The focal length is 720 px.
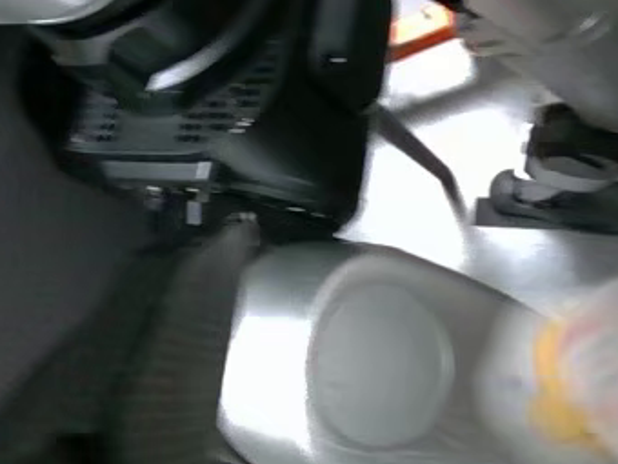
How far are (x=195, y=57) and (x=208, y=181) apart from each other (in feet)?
0.11

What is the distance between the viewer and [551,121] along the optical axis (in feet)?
1.86

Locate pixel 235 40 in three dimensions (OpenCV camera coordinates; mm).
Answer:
(-18, -48, 181)

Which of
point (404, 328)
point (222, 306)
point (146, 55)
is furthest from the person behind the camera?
point (404, 328)

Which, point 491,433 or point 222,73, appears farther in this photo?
point 491,433

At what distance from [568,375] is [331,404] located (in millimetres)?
89

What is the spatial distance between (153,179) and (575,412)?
167mm

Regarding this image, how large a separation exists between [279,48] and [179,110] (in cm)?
3.1

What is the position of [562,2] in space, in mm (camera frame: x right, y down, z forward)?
(130, -117, 347)

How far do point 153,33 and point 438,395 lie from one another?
156 millimetres

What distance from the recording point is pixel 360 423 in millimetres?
236

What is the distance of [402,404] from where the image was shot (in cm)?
24.5

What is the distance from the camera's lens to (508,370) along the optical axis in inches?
10.38

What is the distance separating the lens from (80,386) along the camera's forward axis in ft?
0.22

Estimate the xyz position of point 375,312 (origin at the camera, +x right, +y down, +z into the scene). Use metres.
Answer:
(0.022, 0.026, 0.238)

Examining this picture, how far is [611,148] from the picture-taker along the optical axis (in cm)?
55.0

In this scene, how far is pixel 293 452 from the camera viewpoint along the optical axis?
0.23 metres

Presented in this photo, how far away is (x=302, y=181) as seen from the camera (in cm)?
21.0

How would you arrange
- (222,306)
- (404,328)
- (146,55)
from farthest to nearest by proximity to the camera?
(404,328) → (146,55) → (222,306)

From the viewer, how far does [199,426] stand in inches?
3.43

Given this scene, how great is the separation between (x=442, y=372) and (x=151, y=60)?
14.7cm

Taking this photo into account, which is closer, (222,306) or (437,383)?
(222,306)
